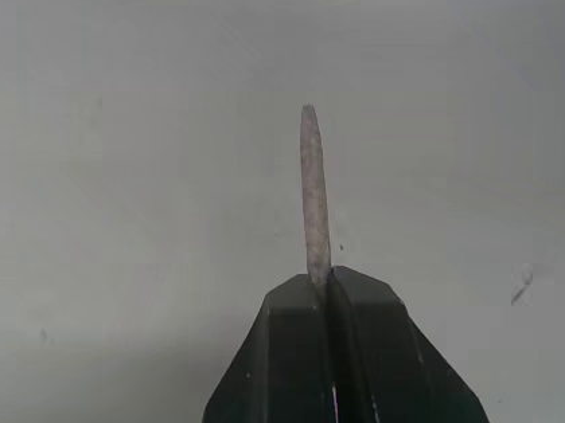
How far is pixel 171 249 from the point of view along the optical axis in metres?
0.14

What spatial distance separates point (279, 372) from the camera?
64 millimetres

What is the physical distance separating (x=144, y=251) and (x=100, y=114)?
4.4cm

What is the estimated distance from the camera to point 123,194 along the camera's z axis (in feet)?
0.47

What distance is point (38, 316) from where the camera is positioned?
13.1 cm

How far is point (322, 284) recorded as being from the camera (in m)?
0.09

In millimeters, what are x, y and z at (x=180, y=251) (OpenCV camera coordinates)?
(-27, 11, 139)

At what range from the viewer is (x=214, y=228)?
141 mm

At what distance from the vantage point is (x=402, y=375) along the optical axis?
0.212 ft

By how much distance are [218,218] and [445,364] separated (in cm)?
8.6

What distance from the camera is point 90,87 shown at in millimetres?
156

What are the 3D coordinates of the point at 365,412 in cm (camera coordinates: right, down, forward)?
(1.0, 2.4, 6.1)

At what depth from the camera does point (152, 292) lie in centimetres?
13.4

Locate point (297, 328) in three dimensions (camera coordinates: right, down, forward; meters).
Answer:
(0.002, 0.016, 0.071)
